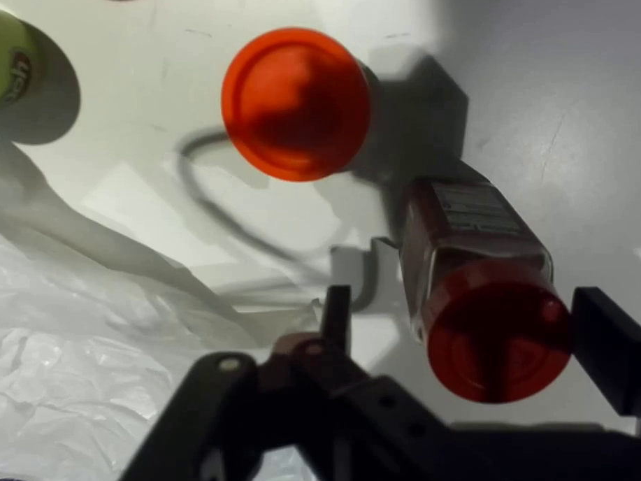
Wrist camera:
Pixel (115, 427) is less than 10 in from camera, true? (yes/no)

no

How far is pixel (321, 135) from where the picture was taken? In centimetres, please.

The depth is 18.3 cm.

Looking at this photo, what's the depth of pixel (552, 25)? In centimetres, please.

The camera is 20.8 cm from pixel (552, 25).

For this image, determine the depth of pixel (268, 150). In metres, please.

Estimated at 0.187 m.

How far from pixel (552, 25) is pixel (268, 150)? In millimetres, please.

132 mm or so.

